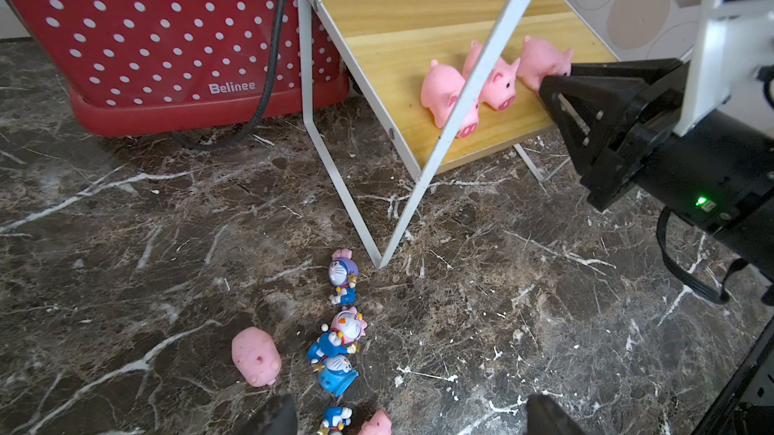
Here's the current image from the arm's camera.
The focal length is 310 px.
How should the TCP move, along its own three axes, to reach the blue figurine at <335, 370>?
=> 0.063 meters left, 0.123 meters down, 0.121 meters forward.
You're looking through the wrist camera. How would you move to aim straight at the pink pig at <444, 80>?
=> 0.023 meters right, 0.083 meters up.
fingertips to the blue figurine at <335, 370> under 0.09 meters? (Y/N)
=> N.
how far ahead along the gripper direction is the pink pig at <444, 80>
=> Roughly 0.162 meters.
